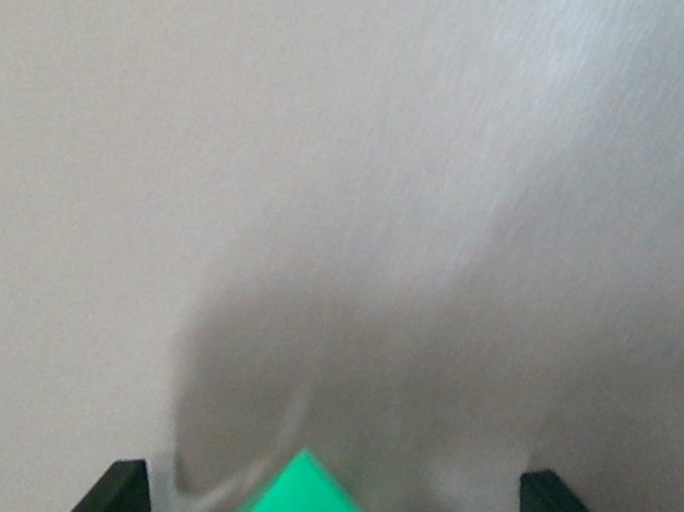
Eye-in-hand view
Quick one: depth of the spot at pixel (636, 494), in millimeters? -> Approximately 138 mm.
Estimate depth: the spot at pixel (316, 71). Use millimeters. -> Approximately 152 mm.
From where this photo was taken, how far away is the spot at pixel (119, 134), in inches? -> 6.6 in from the camera.
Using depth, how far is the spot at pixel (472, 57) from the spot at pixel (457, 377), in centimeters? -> Around 7.2 cm.
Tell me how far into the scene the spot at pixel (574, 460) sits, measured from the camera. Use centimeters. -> It's roughly 14.1 cm from the lens.
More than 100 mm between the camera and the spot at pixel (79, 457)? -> Yes.
